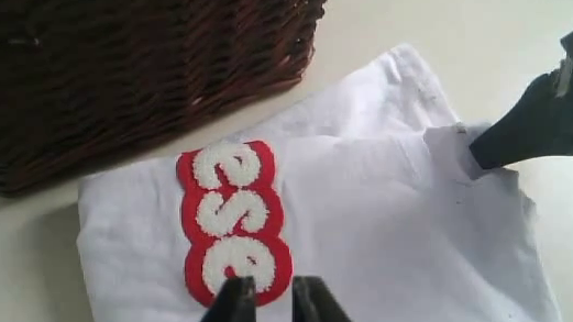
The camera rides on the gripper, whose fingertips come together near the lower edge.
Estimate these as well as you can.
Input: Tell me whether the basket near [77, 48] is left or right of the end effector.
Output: Left.
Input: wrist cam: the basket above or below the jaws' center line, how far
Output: 1.2 inches up.
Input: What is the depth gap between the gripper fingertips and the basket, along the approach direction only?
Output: 7.9 inches.
